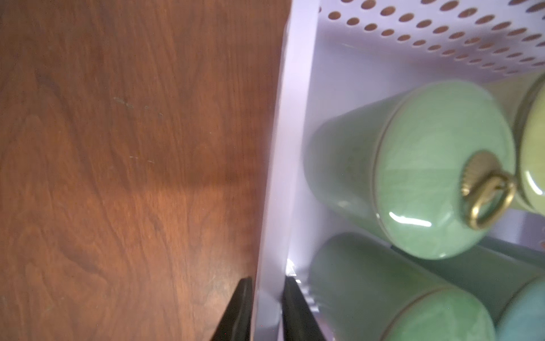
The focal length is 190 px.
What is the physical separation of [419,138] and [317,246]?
12.0 centimetres

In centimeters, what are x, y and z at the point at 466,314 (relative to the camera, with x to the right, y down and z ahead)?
(9.9, 6.6, 9.5)

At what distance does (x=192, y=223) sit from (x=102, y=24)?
0.471 feet

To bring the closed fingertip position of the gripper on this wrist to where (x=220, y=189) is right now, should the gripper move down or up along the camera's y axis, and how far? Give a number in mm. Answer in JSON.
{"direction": "up", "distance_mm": 38}

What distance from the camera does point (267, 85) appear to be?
6.07 inches

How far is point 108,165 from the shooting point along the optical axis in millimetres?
138

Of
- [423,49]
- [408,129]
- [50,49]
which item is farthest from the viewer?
[423,49]

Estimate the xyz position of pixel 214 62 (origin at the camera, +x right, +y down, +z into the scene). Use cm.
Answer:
(-4.1, -7.9, 14.5)

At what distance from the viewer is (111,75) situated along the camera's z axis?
0.436 ft

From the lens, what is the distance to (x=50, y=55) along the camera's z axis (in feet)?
0.410

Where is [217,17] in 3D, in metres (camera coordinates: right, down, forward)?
(-0.038, -0.109, 0.142)

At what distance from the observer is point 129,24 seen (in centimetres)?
13.2

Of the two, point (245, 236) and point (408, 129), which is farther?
point (245, 236)

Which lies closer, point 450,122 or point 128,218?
point 450,122

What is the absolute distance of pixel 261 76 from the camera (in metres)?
0.153

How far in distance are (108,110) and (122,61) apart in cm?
3.4

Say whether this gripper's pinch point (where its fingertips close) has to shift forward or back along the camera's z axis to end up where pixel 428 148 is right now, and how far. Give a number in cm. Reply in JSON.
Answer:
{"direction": "back", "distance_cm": 1.7}

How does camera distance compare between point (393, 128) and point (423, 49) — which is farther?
point (423, 49)

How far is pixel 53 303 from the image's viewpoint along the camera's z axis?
139 millimetres

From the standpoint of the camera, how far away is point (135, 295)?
150mm

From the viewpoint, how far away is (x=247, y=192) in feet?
0.524

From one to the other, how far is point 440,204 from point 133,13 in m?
0.209

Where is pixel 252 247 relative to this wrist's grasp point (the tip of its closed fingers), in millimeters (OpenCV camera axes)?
(-14, 9, 70)

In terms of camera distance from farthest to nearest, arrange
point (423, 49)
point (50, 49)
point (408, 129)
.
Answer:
1. point (423, 49)
2. point (50, 49)
3. point (408, 129)

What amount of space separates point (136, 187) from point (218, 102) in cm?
8.6

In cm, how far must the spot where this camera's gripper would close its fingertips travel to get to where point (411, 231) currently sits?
6.9

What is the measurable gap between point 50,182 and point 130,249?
0.225ft
